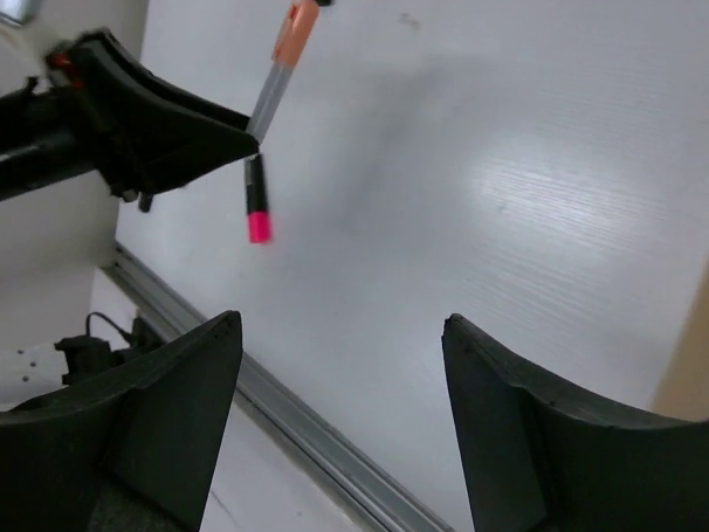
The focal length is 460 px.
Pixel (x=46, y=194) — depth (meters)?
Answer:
Roughly 0.764 meters.
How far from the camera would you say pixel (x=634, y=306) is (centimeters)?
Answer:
28.2 centimeters, roughly.
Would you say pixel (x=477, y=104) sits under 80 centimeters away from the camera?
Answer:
Yep
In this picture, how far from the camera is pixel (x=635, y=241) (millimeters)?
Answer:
About 281 millimeters from the camera.
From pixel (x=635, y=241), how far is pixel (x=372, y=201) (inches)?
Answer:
8.5 inches
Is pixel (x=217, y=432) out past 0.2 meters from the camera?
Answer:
Nope
